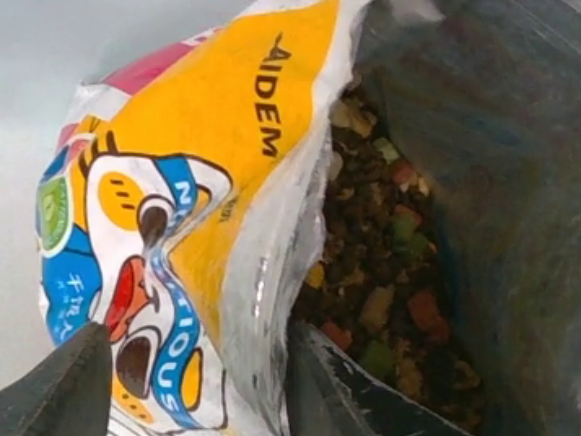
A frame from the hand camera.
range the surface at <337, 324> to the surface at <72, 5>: 27.3 cm
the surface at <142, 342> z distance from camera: 21.9 cm
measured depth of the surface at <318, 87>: 16.9 cm
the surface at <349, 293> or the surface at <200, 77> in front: the surface at <200, 77>
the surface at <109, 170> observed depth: 24.1 cm
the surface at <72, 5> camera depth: 43.3 cm
